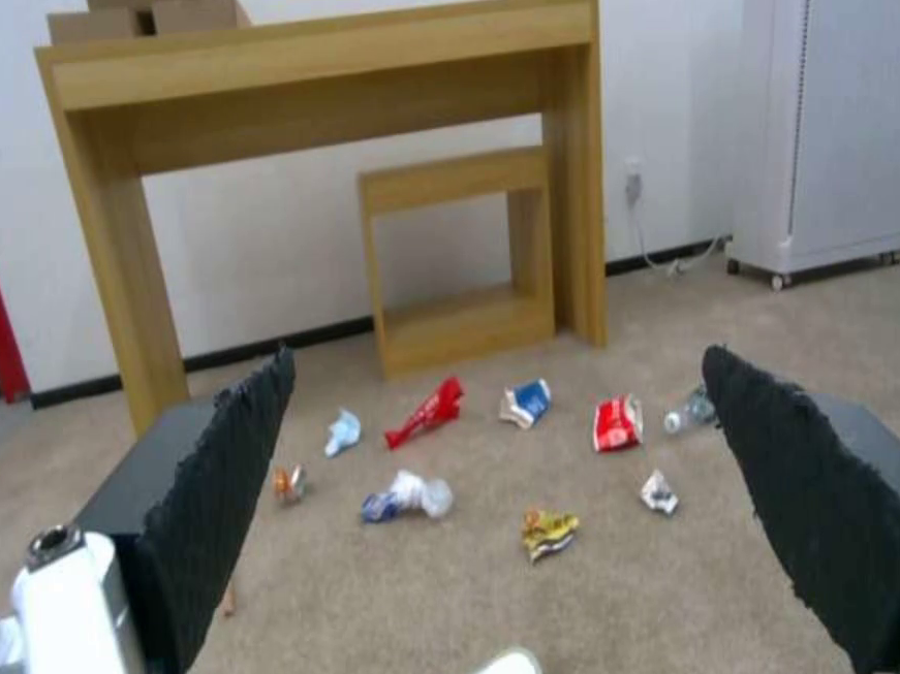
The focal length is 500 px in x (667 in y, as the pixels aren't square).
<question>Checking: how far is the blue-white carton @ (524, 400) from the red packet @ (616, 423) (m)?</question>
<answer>roughly 0.235 m</answer>
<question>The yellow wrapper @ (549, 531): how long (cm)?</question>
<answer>roughly 10.7 cm</answer>
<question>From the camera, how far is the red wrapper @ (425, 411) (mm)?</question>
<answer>roughly 1233 mm</answer>
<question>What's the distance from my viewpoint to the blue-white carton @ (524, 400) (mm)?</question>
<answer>roughly 1229 mm</answer>
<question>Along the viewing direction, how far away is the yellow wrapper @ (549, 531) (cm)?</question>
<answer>roughly 85.3 cm</answer>
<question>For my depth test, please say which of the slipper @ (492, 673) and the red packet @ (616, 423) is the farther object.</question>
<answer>the red packet</answer>
